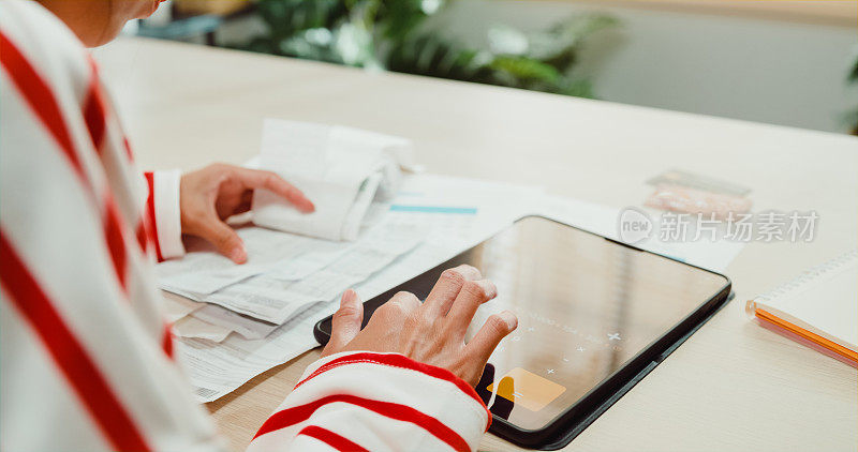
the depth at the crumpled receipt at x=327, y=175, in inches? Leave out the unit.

39.9

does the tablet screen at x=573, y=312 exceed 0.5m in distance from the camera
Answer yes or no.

Yes

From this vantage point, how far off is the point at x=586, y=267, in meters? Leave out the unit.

0.899

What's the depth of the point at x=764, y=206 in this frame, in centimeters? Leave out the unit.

104.1

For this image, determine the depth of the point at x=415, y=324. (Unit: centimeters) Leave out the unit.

75.2

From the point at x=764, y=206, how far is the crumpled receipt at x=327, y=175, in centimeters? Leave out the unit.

39.9

